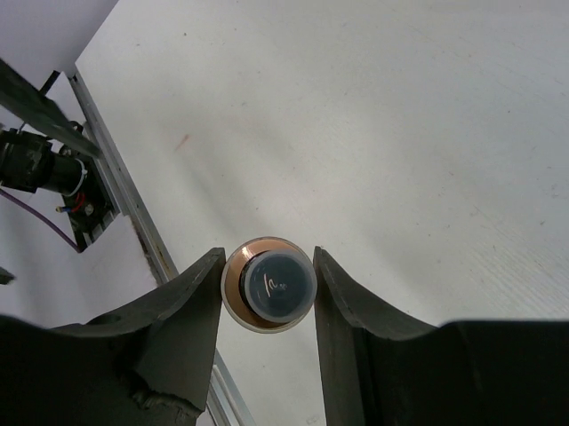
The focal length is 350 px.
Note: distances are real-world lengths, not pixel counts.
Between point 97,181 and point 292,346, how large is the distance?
1.406ft

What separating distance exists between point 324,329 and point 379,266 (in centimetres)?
21.6

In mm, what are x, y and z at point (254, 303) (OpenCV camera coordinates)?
(-10, 29, 116)

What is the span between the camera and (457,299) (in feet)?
0.916

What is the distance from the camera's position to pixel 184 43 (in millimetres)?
539

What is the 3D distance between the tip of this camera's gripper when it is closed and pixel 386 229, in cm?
19.8

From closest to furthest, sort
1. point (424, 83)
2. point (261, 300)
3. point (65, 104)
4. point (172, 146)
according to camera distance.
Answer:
point (261, 300), point (424, 83), point (172, 146), point (65, 104)

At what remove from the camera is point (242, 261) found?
12.9cm

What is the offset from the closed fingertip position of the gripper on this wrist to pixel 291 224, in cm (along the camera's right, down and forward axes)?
(1.3, -0.9, 22.2)

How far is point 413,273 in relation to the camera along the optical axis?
30.0 cm

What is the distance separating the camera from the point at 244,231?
0.402 meters

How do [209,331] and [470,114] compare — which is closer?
[209,331]

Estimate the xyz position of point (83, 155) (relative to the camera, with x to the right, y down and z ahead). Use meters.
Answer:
(-0.349, -0.108, 0.597)

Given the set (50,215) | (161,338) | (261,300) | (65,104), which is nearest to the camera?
(161,338)

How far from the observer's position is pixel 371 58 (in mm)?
367

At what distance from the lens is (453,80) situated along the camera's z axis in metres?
0.319

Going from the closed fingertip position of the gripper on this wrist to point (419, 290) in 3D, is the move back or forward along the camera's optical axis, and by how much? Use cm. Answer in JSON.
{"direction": "forward", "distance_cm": 14.6}

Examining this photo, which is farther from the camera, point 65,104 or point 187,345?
point 65,104

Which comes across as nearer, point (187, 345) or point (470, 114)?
point (187, 345)

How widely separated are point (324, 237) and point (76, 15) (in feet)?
2.298

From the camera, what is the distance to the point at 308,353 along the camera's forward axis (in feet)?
1.088

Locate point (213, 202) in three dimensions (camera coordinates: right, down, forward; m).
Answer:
(-0.088, -0.019, 0.434)

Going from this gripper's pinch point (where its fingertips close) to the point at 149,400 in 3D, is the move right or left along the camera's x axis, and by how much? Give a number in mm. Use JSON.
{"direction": "left", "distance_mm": 21}

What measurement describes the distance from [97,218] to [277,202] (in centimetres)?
33.3

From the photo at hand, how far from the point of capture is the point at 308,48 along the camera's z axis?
1.355 ft

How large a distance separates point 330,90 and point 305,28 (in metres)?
0.101

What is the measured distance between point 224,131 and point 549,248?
0.364 metres
